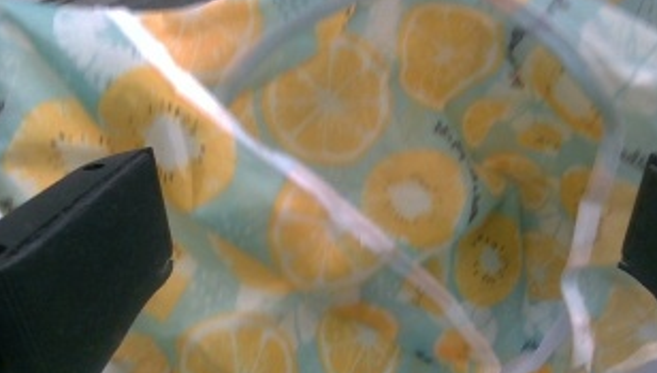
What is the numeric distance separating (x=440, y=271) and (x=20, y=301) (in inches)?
7.48

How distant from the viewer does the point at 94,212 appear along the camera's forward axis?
2.74 inches

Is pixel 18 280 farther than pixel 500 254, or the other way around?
pixel 500 254

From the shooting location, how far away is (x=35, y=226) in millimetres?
63

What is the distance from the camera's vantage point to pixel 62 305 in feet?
0.210

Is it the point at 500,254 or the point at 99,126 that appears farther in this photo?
the point at 500,254

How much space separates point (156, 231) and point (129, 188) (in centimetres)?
1.1

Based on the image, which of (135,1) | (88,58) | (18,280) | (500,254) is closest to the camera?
(18,280)

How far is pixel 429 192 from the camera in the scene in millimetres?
207

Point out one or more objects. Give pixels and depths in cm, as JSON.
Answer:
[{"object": "cloth", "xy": [393, 199], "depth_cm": 20.5}]

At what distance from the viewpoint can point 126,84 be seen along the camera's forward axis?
0.560 feet

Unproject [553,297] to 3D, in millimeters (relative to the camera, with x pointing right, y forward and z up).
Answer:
(126, 247, -62)

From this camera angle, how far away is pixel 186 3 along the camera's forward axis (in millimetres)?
1671

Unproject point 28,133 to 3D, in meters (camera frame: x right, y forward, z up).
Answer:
(-0.108, 0.176, 0.019)

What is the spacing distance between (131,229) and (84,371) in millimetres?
22

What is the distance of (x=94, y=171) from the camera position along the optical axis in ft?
0.252

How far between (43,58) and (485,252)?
0.210m

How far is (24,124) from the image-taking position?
17.6 cm
